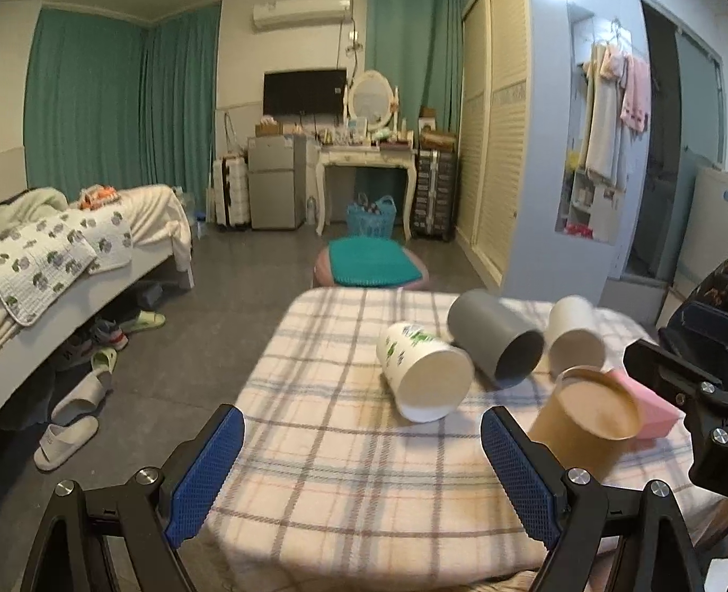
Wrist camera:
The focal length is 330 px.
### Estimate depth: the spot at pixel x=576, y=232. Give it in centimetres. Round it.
133 cm.

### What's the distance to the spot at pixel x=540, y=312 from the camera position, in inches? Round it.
18 in.

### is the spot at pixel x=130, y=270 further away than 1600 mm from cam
No.

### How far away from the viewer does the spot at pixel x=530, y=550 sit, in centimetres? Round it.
15 cm.

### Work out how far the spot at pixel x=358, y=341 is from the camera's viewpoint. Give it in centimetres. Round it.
38 cm.

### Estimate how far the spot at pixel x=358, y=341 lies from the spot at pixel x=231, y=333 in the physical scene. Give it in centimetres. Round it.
106 cm.

